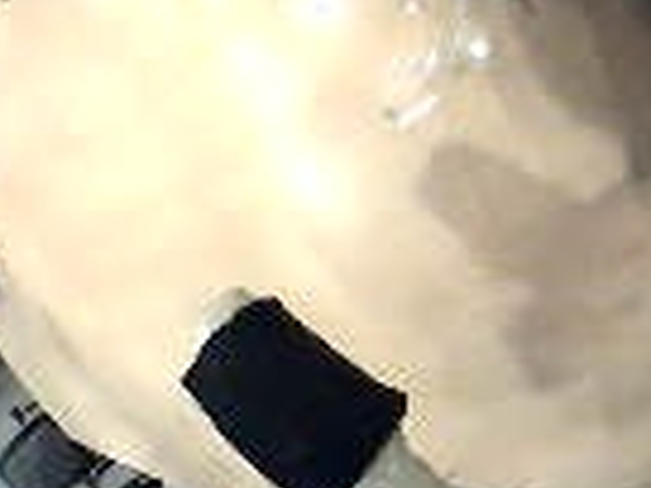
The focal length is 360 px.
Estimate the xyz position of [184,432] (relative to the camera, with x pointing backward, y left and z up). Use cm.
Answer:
(-29.9, 11.6, -17.7)

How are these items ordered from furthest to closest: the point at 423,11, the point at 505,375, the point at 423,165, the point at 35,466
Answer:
the point at 35,466 > the point at 505,375 > the point at 423,165 > the point at 423,11

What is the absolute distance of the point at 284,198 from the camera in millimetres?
134

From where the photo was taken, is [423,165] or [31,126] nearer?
[423,165]

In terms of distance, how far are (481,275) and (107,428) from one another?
0.515 meters

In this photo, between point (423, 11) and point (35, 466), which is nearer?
point (423, 11)

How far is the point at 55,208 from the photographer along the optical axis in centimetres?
19.6

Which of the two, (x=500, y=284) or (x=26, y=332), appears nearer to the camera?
(x=500, y=284)

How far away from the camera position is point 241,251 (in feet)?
0.512

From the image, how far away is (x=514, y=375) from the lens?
146mm

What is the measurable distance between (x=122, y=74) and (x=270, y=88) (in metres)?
0.072

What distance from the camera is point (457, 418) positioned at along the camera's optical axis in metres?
0.170

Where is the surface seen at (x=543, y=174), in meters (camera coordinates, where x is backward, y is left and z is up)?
(-0.103, -0.066, 0.017)

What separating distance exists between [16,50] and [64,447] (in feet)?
8.020

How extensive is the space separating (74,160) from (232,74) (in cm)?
12.1

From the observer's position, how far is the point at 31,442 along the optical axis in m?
1.601

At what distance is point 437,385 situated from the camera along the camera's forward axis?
16.2 centimetres

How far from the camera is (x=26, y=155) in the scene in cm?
18.0

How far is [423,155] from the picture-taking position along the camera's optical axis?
4.37 inches

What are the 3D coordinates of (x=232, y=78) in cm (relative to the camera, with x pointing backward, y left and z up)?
(-11.4, 3.1, 5.7)

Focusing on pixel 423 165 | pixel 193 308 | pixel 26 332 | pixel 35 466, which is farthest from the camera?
pixel 35 466
